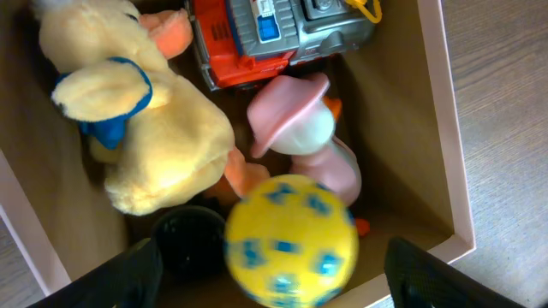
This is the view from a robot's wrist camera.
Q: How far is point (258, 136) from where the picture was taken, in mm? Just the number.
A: 169
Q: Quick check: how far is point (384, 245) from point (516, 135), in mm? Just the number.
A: 238
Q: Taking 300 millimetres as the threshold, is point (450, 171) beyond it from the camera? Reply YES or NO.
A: NO
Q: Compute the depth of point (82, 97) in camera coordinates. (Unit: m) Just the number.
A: 0.105
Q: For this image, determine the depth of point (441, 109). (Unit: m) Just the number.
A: 0.140
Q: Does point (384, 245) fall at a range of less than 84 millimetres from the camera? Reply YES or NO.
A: NO
